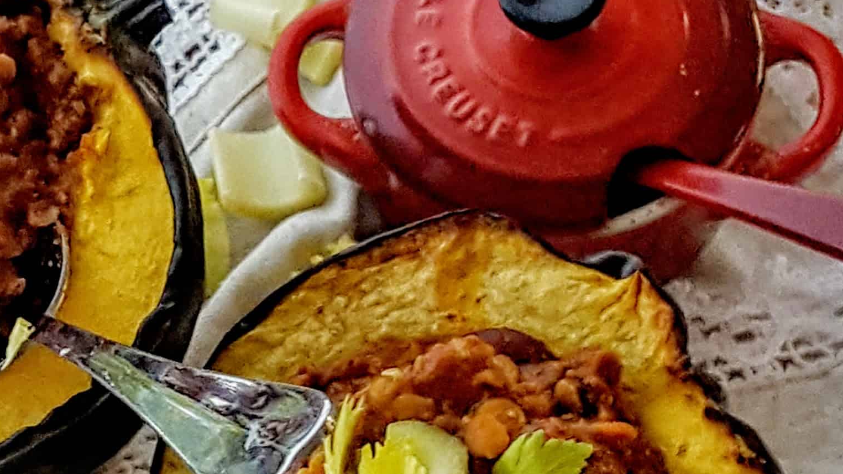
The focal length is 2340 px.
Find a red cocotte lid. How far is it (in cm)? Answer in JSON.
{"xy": [549, 48], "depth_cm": 54.2}
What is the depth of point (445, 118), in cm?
55.3
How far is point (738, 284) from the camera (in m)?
0.60
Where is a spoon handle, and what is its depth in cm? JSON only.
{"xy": [204, 411], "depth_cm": 50.1}
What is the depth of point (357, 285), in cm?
51.6
